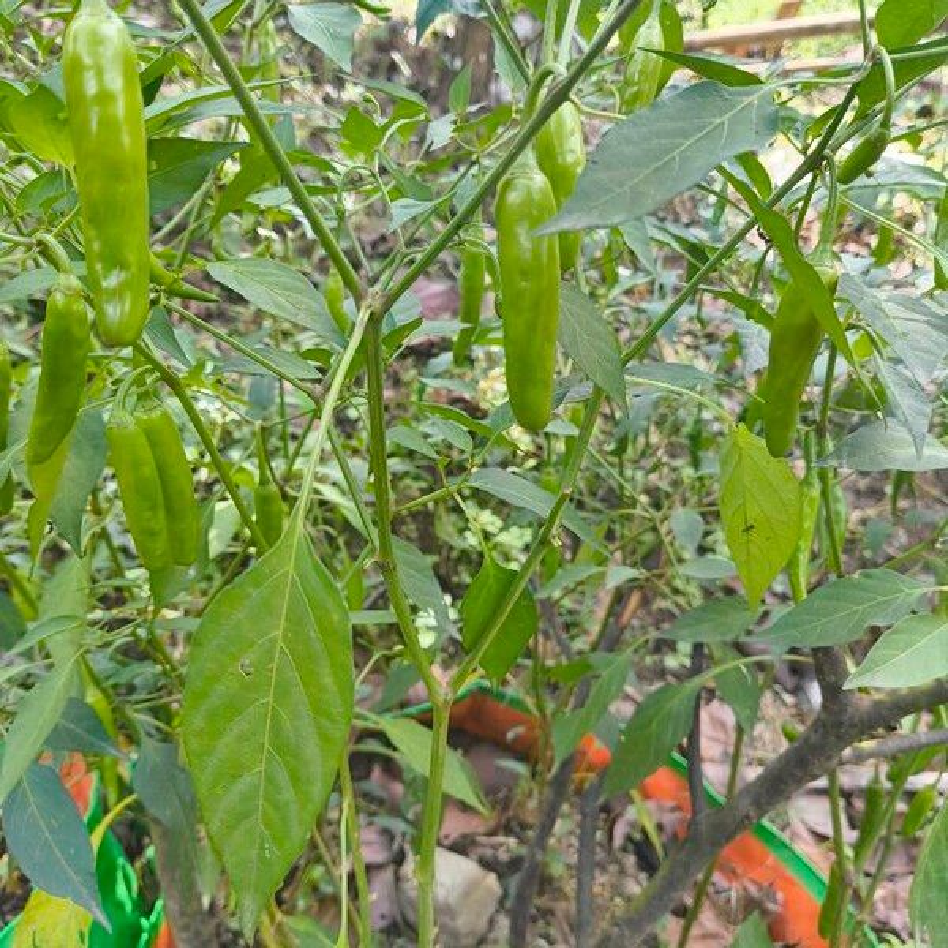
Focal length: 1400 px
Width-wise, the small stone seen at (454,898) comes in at 6 centimetres.
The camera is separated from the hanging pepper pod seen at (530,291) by 40 centimetres.
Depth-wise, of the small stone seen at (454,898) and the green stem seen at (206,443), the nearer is the green stem.
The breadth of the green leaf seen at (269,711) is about 4 centimetres.
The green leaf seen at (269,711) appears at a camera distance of 37 centimetres.
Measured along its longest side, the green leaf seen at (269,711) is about 11 centimetres.
